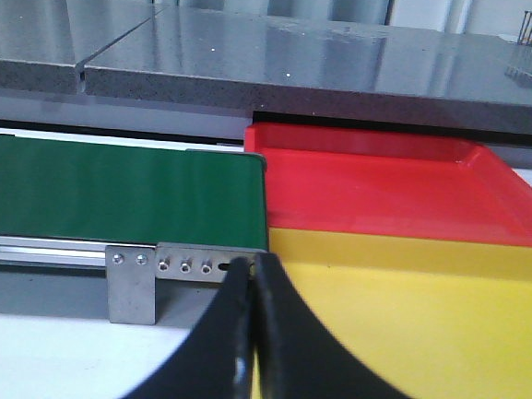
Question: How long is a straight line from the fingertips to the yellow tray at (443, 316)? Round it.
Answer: The yellow tray is located 30 cm from the end effector's fingertips.

